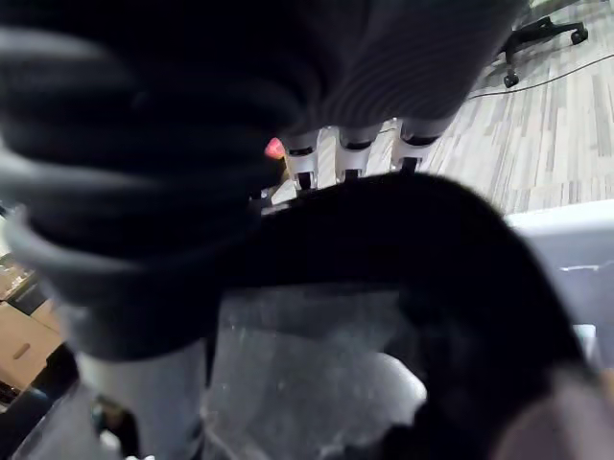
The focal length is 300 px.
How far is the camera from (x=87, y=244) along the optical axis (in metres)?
0.060

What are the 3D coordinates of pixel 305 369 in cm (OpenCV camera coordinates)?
(0.5, 4.7, 11.5)

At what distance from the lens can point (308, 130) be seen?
3.53 inches

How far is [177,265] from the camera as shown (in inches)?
2.65

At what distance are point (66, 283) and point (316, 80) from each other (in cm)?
6.8

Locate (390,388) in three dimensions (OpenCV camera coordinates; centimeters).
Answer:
(3.6, 5.2, 11.0)

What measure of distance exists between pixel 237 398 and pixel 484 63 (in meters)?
0.137

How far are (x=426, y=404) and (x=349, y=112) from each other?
0.100 m

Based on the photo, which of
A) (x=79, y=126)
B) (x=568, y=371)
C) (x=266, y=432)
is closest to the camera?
(x=79, y=126)

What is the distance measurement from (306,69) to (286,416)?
11.5 cm

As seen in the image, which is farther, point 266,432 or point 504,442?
point 266,432

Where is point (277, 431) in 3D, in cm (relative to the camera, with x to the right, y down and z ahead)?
(-0.5, 7.2, 11.6)

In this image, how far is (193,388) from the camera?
7.7cm

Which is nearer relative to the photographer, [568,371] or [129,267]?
[129,267]

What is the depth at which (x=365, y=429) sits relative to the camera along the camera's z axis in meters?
0.105

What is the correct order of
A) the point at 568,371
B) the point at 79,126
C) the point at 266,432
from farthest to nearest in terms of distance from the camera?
1. the point at 266,432
2. the point at 568,371
3. the point at 79,126

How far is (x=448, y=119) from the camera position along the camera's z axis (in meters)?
0.097

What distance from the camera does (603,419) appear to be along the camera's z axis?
84 millimetres

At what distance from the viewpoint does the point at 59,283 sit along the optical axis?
0.199ft

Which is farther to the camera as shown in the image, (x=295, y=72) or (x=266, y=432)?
(x=266, y=432)

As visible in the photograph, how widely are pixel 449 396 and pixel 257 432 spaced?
0.072 metres

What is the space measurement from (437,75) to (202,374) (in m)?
0.098

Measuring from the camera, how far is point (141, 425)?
7.4cm
